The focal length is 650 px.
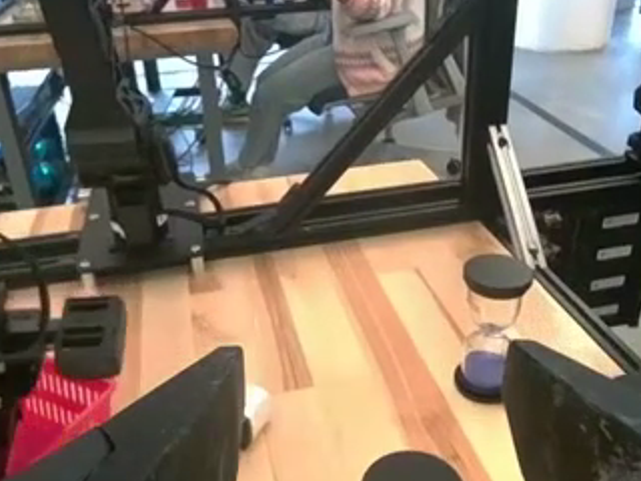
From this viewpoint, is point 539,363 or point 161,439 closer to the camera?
point 161,439

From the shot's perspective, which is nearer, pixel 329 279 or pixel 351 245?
pixel 329 279

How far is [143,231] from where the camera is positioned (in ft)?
2.099

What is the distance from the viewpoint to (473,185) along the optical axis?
694 mm

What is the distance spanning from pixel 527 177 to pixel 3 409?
59.8 cm

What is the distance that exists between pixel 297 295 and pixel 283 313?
0.102 ft

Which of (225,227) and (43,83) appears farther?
(43,83)

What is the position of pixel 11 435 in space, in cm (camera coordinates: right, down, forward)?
(-18.3, 11.6, 37.9)

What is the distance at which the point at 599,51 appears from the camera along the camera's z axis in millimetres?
4108

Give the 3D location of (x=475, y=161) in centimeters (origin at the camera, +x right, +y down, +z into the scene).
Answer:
(16.2, -8.2, 68.1)

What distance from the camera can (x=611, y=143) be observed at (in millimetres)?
2820

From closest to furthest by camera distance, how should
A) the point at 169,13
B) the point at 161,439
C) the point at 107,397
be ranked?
the point at 161,439 → the point at 107,397 → the point at 169,13

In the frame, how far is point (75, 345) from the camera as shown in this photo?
349 mm

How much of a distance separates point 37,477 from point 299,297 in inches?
21.19

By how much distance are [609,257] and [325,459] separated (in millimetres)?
494

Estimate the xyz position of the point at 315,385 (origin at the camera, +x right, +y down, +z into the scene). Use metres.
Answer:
(-0.004, 0.111, 0.491)

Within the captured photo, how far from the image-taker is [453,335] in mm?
535

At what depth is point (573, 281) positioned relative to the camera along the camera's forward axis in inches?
30.36

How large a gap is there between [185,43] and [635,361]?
158.9cm

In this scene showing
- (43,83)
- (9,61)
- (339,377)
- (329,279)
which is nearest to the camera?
(339,377)

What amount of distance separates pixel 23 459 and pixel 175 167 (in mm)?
304

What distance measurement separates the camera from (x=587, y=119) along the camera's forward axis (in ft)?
10.080

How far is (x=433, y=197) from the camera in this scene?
0.732m
